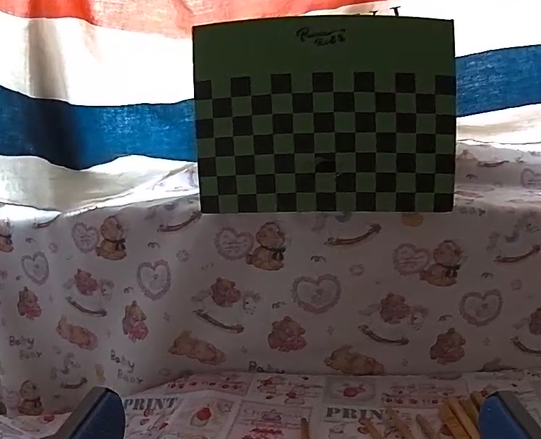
Q: How far off is the spot at pixel (87, 416) from the spot at pixel (300, 32) (m)? Leave out the unit.
A: 0.245
Q: Estimate the depth separation of the spot at pixel (356, 147) relative to the spot at pixel (87, 416). (in m) Leave out the unit.
A: 0.181
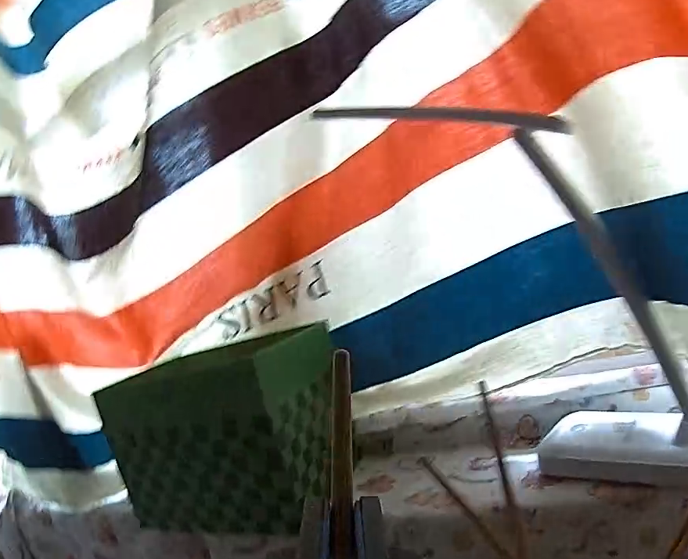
Q: How far off is the spot at pixel (210, 438) from the spot at pixel (610, 290) (m)? Leave out the unit.
A: 0.315
Q: Estimate the depth separation of the spot at pixel (210, 438) relative to the spot at pixel (612, 274). (in m) Leave out the unit.
A: 0.043
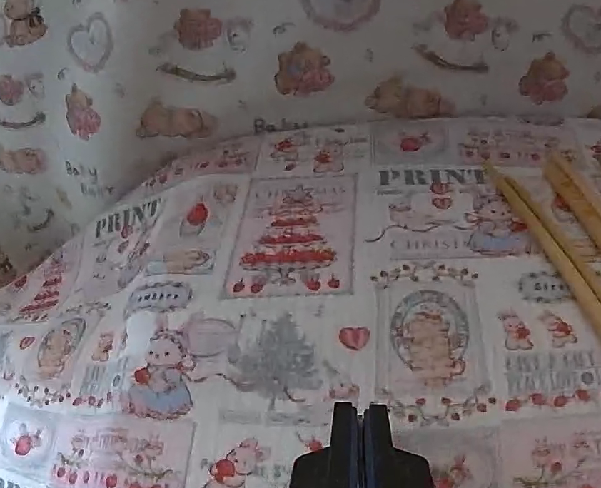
Q: How far off is the spot at pixel (225, 329) from the spot at pixel (7, 217) (m)? Leave out the unit.
A: 0.252
Q: Estimate the depth separation of the spot at pixel (225, 329) relative to the spot at pixel (268, 407). (in m) Leave out the unit.
A: 0.025
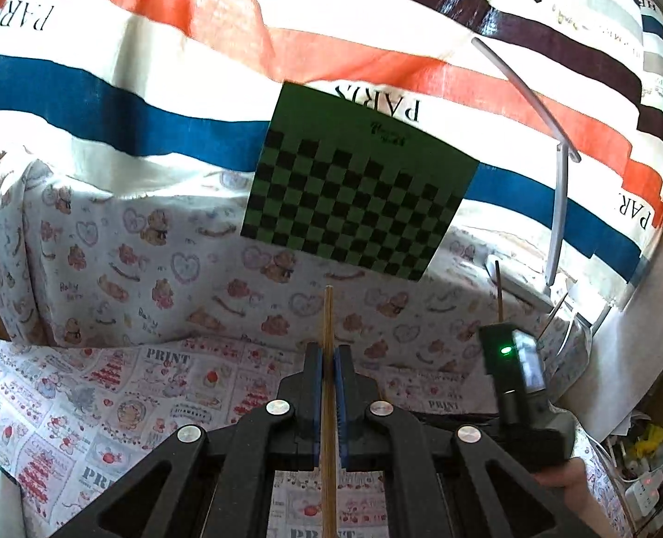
Q: How far off is the spot at pixel (160, 305) from the spot at pixel (310, 47) (m)? Leave out the unit.
A: 0.307
